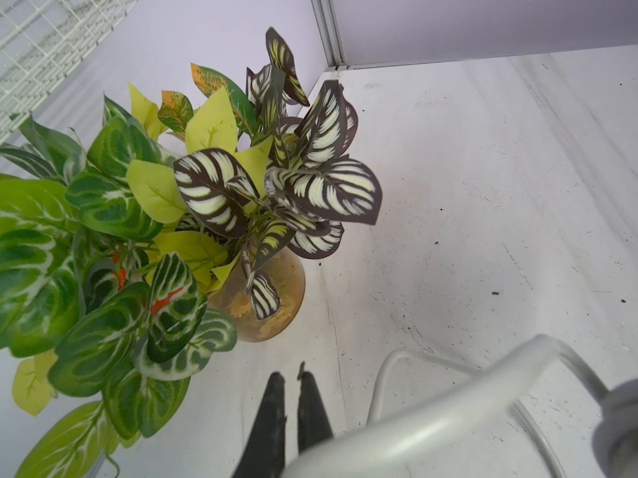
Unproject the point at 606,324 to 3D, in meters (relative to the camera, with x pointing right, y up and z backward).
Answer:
(0.264, -0.074, -0.276)

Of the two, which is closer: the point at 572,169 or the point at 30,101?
the point at 30,101

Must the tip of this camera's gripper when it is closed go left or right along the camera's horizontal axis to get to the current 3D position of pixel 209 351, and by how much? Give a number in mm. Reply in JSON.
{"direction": "left", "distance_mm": 51}

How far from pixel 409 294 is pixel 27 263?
0.337 m

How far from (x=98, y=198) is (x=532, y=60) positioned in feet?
1.972

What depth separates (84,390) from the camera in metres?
0.115

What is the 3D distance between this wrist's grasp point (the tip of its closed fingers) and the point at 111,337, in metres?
0.097

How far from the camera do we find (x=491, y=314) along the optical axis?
0.306 metres

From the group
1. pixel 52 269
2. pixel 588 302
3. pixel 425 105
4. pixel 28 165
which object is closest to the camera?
pixel 52 269

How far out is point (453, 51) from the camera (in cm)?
55.7

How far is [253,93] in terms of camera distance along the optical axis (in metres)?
0.218

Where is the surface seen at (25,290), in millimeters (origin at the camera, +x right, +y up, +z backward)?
(-136, -22, -112)

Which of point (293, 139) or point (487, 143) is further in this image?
point (487, 143)

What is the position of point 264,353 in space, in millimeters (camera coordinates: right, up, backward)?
(-74, -142, -355)

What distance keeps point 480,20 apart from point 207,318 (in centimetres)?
64.0

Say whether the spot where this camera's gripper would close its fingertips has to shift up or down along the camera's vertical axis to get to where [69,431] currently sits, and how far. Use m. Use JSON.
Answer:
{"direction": "down", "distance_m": 0.035}

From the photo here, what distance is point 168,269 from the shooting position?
0.498 feet

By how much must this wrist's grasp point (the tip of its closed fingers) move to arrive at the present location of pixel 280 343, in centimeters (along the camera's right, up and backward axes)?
(-4.5, -8.1, -26.0)

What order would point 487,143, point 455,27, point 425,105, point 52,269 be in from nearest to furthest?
point 52,269 < point 487,143 < point 425,105 < point 455,27

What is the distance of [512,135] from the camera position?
40.0 cm

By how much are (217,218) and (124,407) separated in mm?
109

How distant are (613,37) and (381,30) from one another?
0.366m

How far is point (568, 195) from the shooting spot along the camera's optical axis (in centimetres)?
34.0

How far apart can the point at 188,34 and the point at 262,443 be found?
0.444 metres

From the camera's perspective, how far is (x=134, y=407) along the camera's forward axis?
14.2 cm

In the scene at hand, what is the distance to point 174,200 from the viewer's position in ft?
0.533

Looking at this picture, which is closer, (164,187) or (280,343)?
(164,187)
